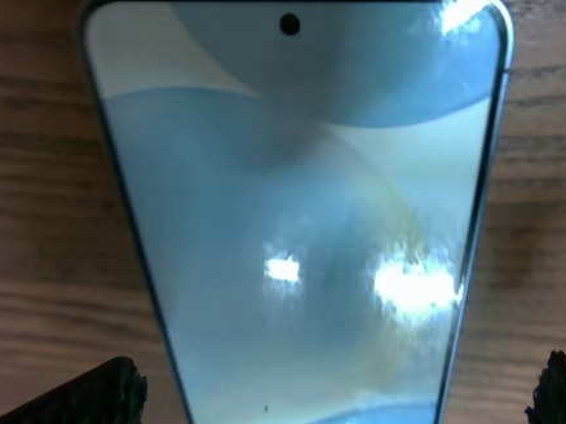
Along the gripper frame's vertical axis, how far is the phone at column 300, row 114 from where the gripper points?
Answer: up by 5.7 centimetres
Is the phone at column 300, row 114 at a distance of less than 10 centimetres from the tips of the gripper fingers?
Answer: yes
